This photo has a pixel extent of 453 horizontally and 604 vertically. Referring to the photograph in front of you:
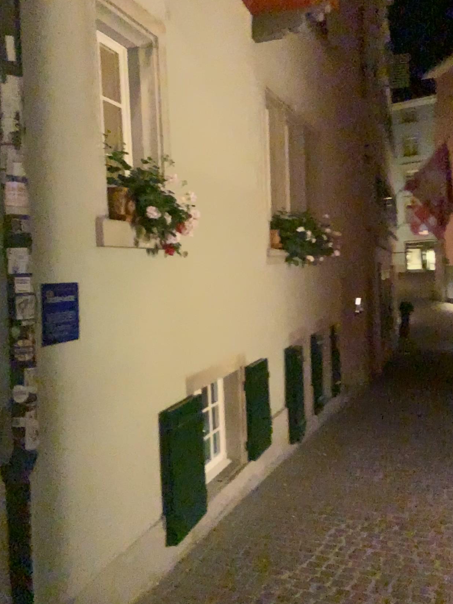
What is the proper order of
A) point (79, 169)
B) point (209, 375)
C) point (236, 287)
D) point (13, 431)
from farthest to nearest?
point (236, 287) > point (209, 375) > point (79, 169) > point (13, 431)

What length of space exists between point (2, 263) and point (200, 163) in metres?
2.32

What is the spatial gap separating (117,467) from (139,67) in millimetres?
2330

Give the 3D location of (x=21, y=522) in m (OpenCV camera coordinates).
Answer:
(-0.84, 0.90, 2.43)

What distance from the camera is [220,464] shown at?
4834 mm

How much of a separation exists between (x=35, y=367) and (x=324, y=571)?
2.28 m

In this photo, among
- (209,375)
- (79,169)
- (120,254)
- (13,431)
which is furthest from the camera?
(209,375)

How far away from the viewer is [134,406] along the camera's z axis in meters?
3.31

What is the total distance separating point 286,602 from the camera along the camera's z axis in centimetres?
328

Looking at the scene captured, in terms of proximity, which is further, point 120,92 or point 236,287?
point 236,287

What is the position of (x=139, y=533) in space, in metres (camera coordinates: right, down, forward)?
(-0.49, 1.30, 3.35)

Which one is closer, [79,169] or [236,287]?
[79,169]

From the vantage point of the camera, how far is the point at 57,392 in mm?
2669

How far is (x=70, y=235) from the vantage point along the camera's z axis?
2.78m

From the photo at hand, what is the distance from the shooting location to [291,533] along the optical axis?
13.8 feet

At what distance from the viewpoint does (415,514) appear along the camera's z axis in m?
4.53

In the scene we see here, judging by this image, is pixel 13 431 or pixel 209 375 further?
pixel 209 375

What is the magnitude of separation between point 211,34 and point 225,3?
0.48 meters

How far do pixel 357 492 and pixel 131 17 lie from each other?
3.97m

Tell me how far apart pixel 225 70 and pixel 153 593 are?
12.5ft

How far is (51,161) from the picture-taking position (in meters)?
2.65

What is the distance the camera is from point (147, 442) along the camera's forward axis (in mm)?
3466

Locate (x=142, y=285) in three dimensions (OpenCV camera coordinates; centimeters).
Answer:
(-49, -10, 340)
